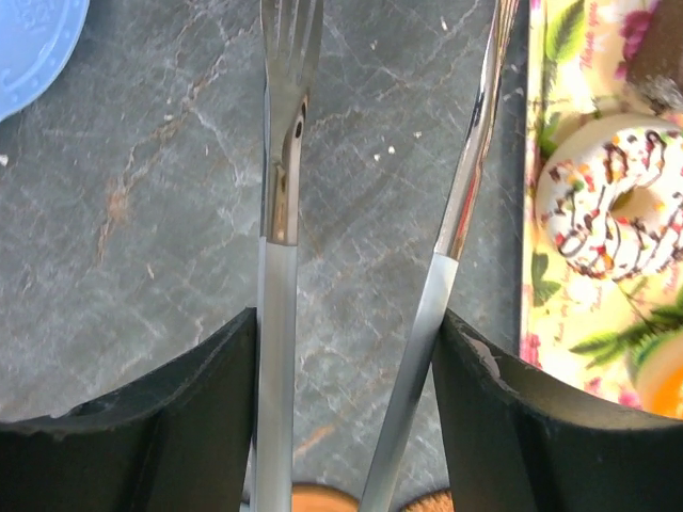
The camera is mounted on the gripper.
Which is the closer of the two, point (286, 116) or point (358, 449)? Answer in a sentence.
That's point (286, 116).
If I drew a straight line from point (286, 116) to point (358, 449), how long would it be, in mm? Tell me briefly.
Just about 210 mm.
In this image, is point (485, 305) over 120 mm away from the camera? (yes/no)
yes
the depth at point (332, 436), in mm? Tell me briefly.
272 mm, roughly.
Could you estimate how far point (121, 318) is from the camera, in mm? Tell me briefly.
Approximately 249 mm.
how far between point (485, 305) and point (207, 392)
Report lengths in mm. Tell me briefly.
Straight line: 178 mm.
